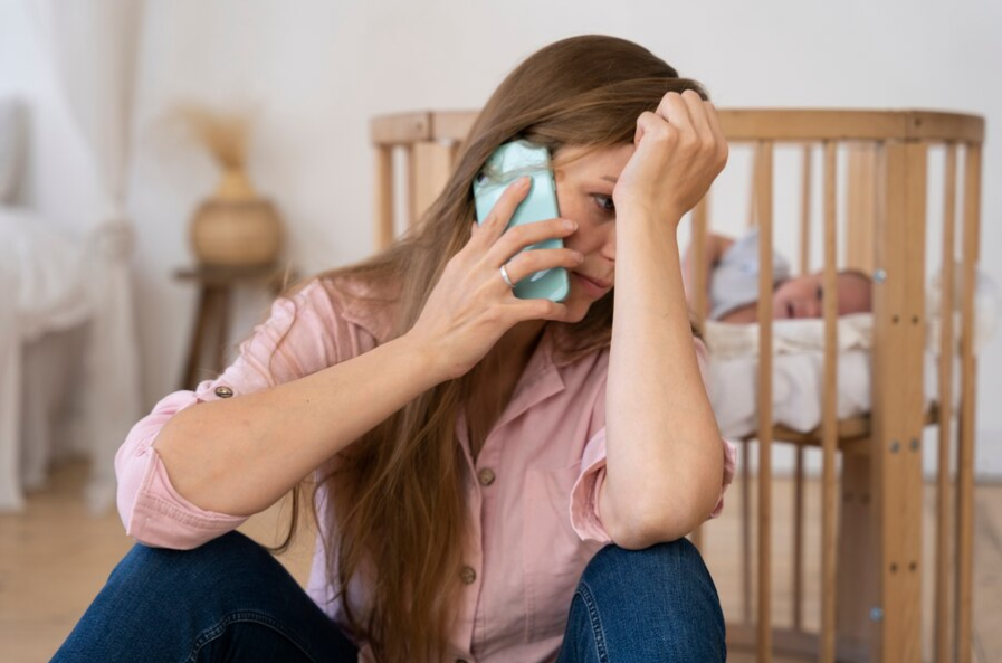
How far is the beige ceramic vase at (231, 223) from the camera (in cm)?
335.5
